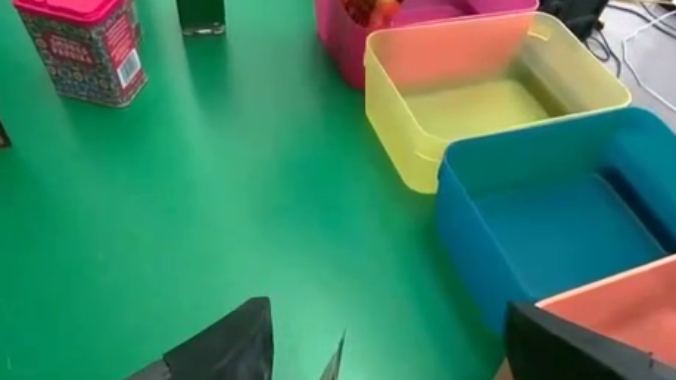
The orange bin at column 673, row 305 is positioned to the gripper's right.
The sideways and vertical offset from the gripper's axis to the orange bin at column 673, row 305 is 212 millimeters to the right and 103 millimeters down.
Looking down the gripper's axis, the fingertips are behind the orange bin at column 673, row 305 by 193 millimeters.
